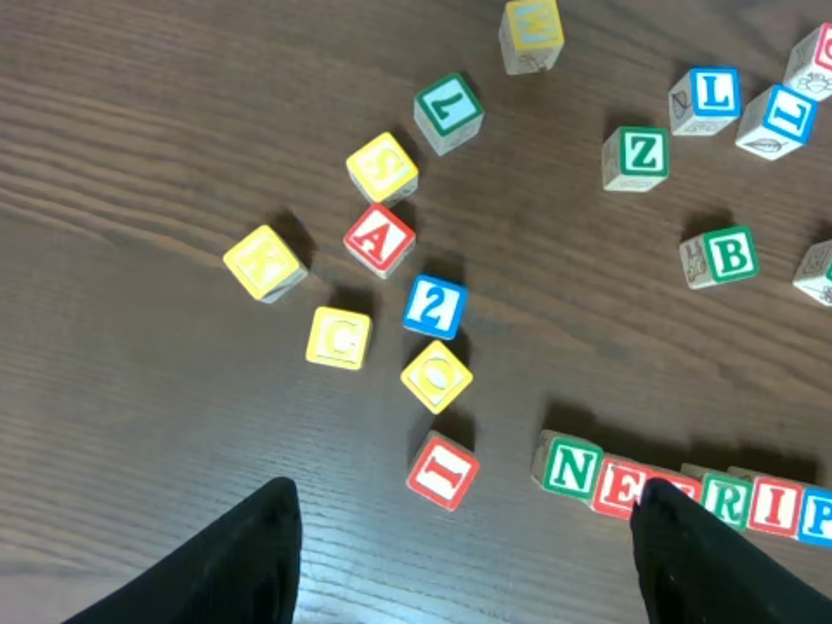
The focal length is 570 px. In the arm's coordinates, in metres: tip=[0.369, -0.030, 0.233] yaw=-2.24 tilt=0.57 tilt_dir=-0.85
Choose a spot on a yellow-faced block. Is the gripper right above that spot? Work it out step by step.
Yellow-faced block: pixel (437, 375)
Going straight down, the gripper lands at: (413, 411)
Error right in the image ≈ 0.011 m
Error up in the image ≈ 0.021 m
Image right, in the arm's axes = (cos(yaw), sin(yaw)) = (cos(-2.24), sin(-2.24)) = (-0.620, -0.784)
Image up, in the arm's axes = (-sin(yaw), cos(yaw)) = (0.784, -0.620)
Move = error right × image right + error up × image up = 0.011 × (-0.620, -0.784) + 0.021 × (0.784, -0.620) = (0.010, -0.022) m
Goal = tip + move = (0.369, -0.030) + (0.010, -0.022) = (0.379, -0.052) m
Length of the move = √(0.010² + (-0.022)²) = 0.024 m
Lined up (within 0.02 m)? 0.024 ≥ 0.02, so no
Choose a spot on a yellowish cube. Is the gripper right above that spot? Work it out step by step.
Yellowish cube: pixel (269, 269)
Going straight down, the gripper lands at: (413, 411)
Error right in the image ≈ -0.080 m
Error up in the image ≈ 0.077 m
Image right, in the arm's axes = (cos(yaw), sin(yaw)) = (cos(-2.24), sin(-2.24)) = (-0.620, -0.784)
Image up, in the arm's axes = (-sin(yaw), cos(yaw)) = (0.784, -0.620)
Move = error right × image right + error up × image up = -0.080 × (-0.620, -0.784) + 0.077 × (0.784, -0.620) = (0.110, 0.015) m
Goal = tip + move = (0.369, -0.030) + (0.110, 0.015) = (0.479, -0.015) m
Length of the move = √(0.110² + 0.015²) = 0.111 m
Lined up (within 0.02 m)? 0.111 ≥ 0.02, so no
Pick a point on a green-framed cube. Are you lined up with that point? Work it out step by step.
Green-framed cube: pixel (638, 146)
Going straight down, the gripper lands at: (413, 411)
Error right in the image ≈ 0.126 m
Error up in the image ≈ 0.155 m
Image right, in the arm's axes = (cos(yaw), sin(yaw)) = (cos(-2.24), sin(-2.24)) = (-0.620, -0.784)
Image up, in the arm's axes = (-sin(yaw), cos(yaw)) = (0.784, -0.620)
Move = error right × image right + error up × image up = 0.126 × (-0.620, -0.784) + 0.155 × (0.784, -0.620) = (0.043, -0.195) m
Goal = tip + move = (0.369, -0.030) + (0.043, -0.195) = (0.412, -0.225) m
Length of the move = √(0.043² + (-0.195)²) = 0.200 m
Lined up (within 0.02 m)? 0.200 ≥ 0.02, so no
